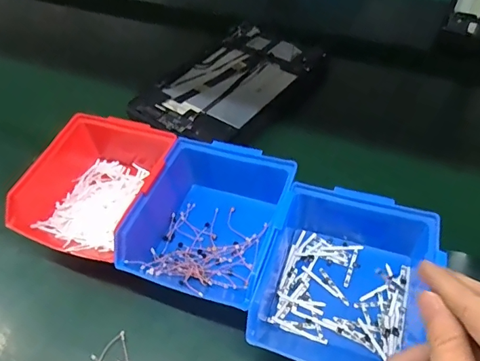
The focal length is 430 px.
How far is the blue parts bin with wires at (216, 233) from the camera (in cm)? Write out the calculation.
Opposite edges: (231, 145), (178, 291)
Actual size ~ 13.9 cm
Size in the image = sqrt((231 - 178)**2 + (291 - 145)**2) = 155 px
Depth = focal length * actual size / size in the image = 430 * 13.9 / 155 = 38.6 cm
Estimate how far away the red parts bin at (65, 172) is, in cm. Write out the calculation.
Opposite edges: (119, 118), (50, 248)
Actual size ~ 14.6 cm
Size in the image = sqrt((119 - 50)**2 + (248 - 118)**2) = 147 px
Depth = focal length * actual size / size in the image = 430 * 14.6 / 147 = 42.7 cm
